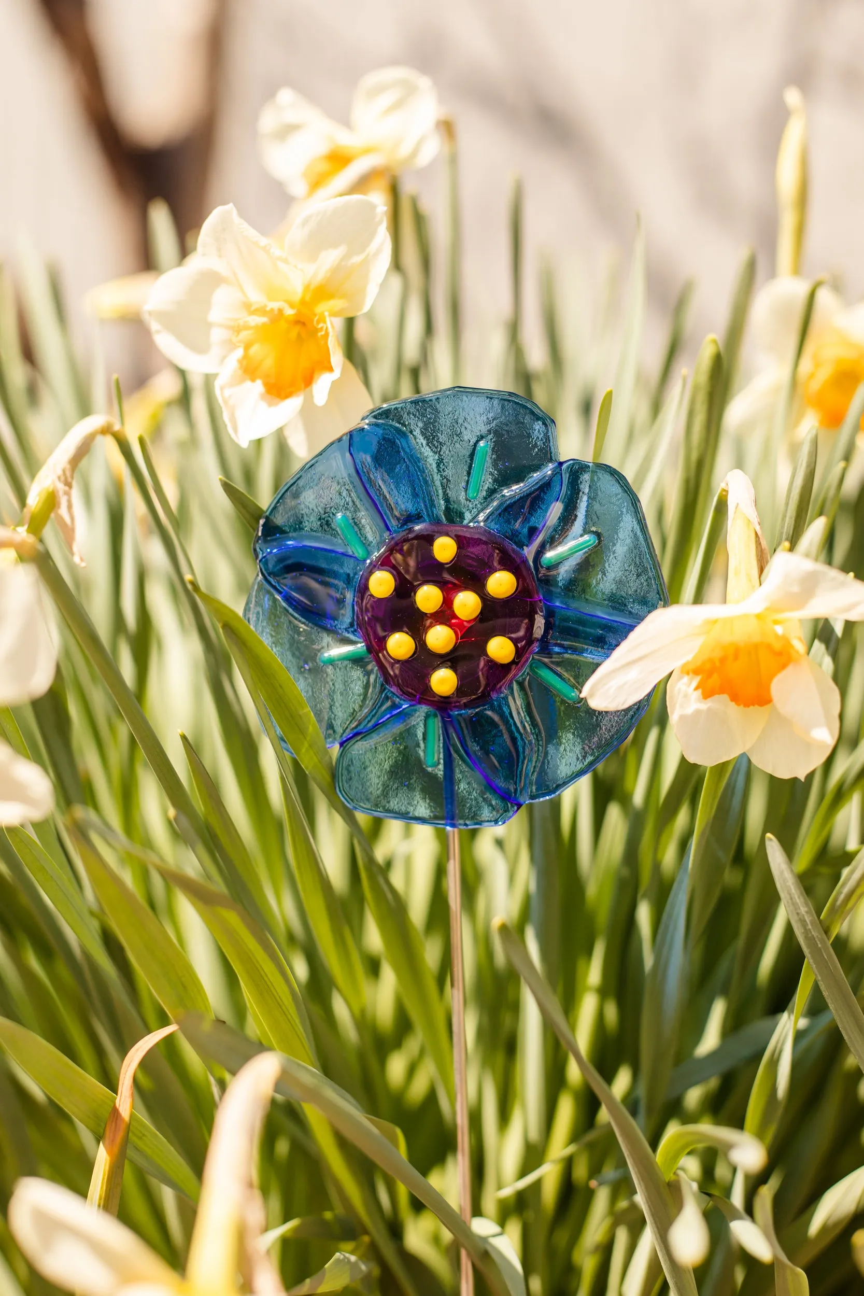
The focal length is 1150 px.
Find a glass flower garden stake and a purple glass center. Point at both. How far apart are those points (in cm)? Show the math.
Glass flower garden stake: at (452, 615), depth ~ 34.2 cm
Purple glass center: at (466, 633), depth ~ 34.4 cm
Difference across the image ~ 0.7 cm
Depth difference = 34.4 - 34.2 = 0.2 cm
Total distance = sqrt(difference across the image**2 + depth difference**2) = sqrt(0.7**2 + 0.2**2) = 0.7 cm
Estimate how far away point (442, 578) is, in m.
0.344
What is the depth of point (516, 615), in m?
0.347
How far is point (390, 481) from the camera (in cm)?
35.8
